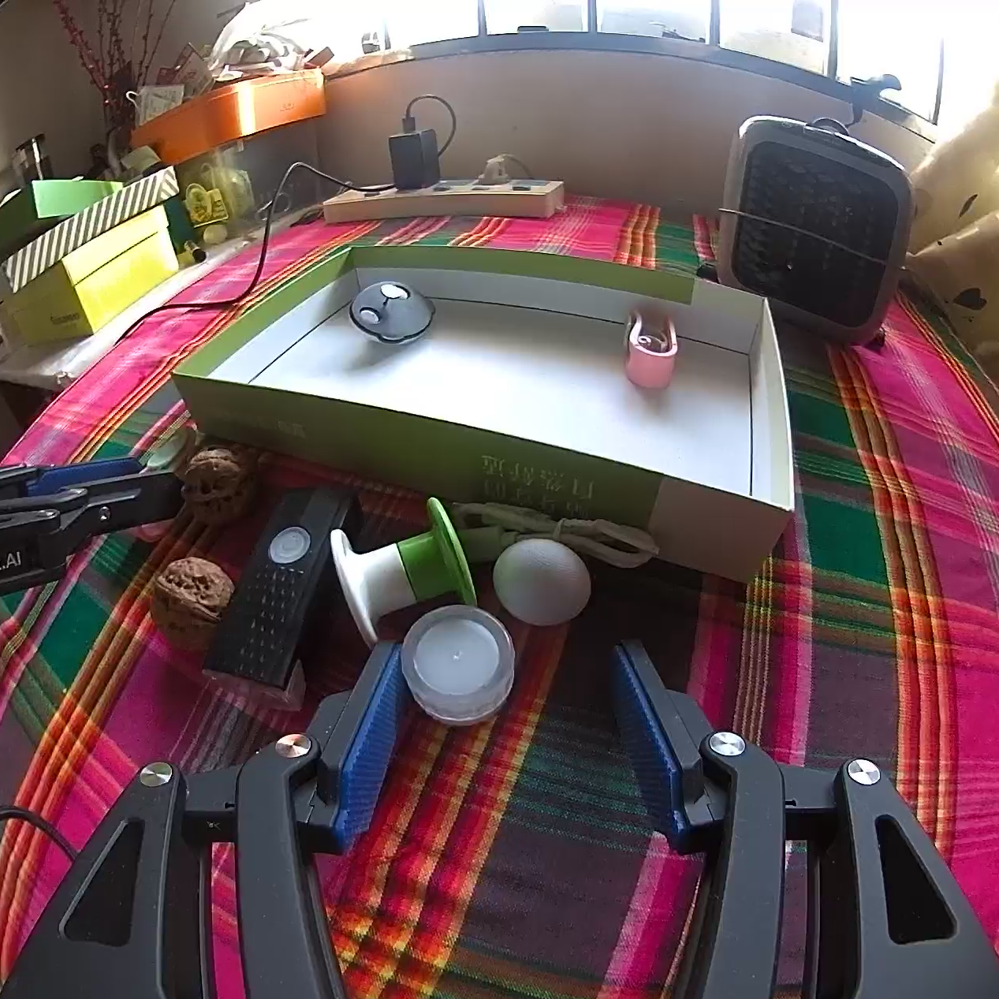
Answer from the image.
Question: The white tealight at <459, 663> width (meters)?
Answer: 0.026 m

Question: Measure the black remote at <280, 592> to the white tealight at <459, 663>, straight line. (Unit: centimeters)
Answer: 5.2 cm

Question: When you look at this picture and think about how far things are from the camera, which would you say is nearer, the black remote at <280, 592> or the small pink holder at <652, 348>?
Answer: The black remote

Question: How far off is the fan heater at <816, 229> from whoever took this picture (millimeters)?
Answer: 192 mm

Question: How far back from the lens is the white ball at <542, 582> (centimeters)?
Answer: 12.0 cm

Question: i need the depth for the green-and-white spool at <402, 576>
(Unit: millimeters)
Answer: 118 mm

